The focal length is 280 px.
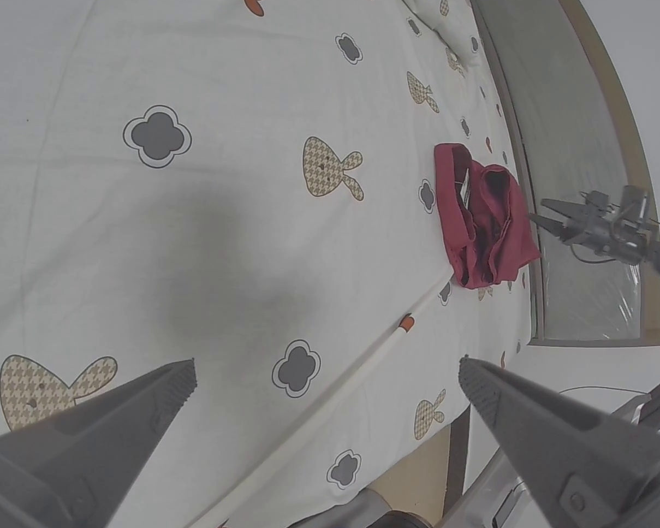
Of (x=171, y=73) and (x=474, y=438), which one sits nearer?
(x=171, y=73)

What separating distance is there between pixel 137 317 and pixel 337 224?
0.187 m

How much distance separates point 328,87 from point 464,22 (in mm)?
520

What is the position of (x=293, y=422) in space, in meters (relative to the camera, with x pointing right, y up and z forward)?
(-0.031, -0.138, 0.231)

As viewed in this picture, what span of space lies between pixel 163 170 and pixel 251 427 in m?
0.203

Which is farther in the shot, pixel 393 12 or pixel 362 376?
pixel 393 12

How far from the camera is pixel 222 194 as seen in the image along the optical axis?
0.199 metres

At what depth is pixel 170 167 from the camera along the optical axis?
0.569ft

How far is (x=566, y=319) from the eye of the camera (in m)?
0.736

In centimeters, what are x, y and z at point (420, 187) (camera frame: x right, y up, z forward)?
(12.7, 10.5, 37.5)

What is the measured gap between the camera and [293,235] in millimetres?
239

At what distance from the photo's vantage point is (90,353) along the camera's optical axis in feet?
0.457

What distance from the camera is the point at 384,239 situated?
317 mm

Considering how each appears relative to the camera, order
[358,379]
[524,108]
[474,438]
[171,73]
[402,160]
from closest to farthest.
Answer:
[171,73] → [358,379] → [402,160] → [524,108] → [474,438]

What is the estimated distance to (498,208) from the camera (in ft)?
1.328

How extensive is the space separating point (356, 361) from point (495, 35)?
48.28 inches

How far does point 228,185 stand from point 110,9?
0.589ft

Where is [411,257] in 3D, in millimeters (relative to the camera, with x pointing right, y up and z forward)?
(103, 7, 350)

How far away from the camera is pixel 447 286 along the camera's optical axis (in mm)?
410

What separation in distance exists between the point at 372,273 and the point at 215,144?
19.8 cm

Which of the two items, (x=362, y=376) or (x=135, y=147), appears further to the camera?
(x=362, y=376)

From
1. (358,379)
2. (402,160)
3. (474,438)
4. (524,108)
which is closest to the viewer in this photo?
(358,379)

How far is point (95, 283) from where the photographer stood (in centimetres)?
14.3
